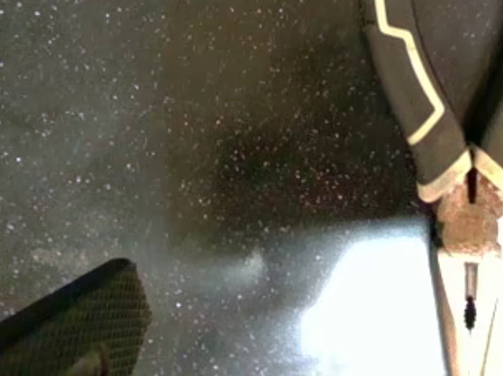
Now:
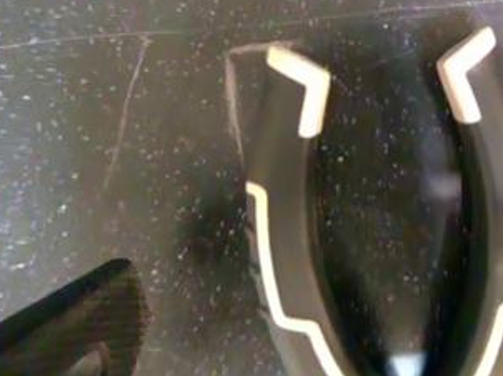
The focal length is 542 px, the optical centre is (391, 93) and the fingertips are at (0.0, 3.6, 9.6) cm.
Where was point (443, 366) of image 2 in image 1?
[490, 97]
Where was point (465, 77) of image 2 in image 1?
out of view
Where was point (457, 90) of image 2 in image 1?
out of view
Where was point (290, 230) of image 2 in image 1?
out of view
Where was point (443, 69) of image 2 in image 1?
out of view
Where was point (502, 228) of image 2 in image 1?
out of view
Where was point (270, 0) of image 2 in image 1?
out of view
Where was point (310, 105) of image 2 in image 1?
out of view
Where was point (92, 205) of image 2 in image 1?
out of view
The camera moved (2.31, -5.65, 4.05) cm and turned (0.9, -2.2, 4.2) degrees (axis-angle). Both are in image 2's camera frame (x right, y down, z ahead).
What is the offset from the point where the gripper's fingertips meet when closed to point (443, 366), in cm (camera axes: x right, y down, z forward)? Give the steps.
Same point in image 1: (490, 97)
Lens distortion: small
Without the rotation = (490, 97) rotated by (-0.9, 2.2, -4.2) degrees = (512, 97)
Parallax in y = 97 − 366 = -269 px
Pixels from centre = 97 − 93 = 4 px
Depth = (focal length × move down − pixels from centre × move ahead) ÷ parallax = (542 × (-5.65) − 4 × 4.05) ÷ (-269) = (-3062.3 − 16.2) ÷ (-269) = -3078.5 ÷ (-269) = 11.4 cm
Right of the camera = (x − centre x) × depth ÷ focal length = (443 − 391) × 11.4 ÷ 542 = 1.1 cm
Down from the camera = (y − centre y) × depth ÷ focal length = (366 − 93) × 11.4 ÷ 542 = 5.7 cm
From the fingertips = (right, down, depth) − fingertips = (1.1, 5.7, 11.4) − (0.0, 3.6, 9.6) = (1.1, 2.1, 1.8) cm
Between the fingers? no
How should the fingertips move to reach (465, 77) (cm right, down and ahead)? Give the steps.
Same point in image 1: out of view, so can't triangulate
Depth ≈ 9.9 cm
Right of the camera = (x − centre x) × depth ÷ focal length = (465 − 391) × 9.9 ÷ 542 = 1.4 cm
Down from the camera = (y − centre y) × depth ÷ focal length = (77 − 93) × 9.9 ÷ 542 = -0.3 cm
From the fingertips = (right, down, depth) − fingertips = (1.4, -0.3, 9.9) − (0.0, 3.6, 9.6) = (1.4, -3.9, 0.3) cm
Between the fingers? no
